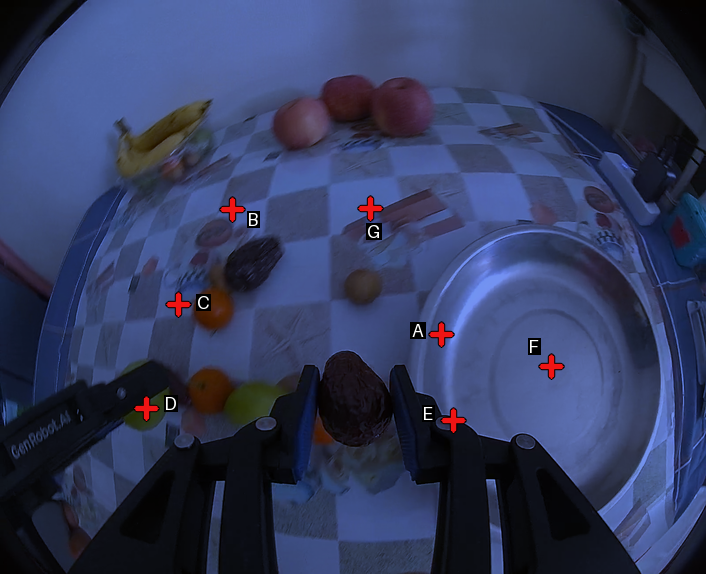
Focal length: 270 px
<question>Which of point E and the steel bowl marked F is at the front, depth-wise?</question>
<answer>point E</answer>
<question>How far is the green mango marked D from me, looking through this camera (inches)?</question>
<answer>4.4 inches</answer>
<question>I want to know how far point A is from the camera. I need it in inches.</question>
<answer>6.5 inches</answer>
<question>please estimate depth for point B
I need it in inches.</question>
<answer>10.4 inches</answer>
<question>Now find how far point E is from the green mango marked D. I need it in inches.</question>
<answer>6.1 inches</answer>
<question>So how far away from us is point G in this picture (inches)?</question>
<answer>9.1 inches</answer>
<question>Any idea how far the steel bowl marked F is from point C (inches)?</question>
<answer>13.2 inches</answer>
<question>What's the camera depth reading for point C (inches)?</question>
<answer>9.1 inches</answer>
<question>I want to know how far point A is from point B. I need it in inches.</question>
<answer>9.6 inches</answer>
